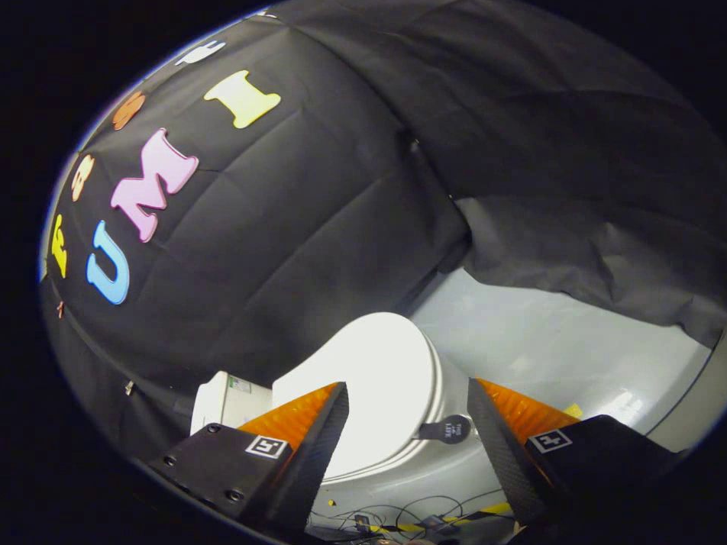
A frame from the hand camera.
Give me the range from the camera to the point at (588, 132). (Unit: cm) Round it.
About 25 centimeters from the camera.

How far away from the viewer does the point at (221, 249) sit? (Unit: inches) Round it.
About 27 inches from the camera.

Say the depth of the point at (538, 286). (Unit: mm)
I'd estimate 626 millimeters.

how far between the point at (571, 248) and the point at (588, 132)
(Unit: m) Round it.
About 0.38 meters apart.

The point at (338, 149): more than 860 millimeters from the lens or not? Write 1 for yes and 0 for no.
0

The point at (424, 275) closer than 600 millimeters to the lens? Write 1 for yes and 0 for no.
0

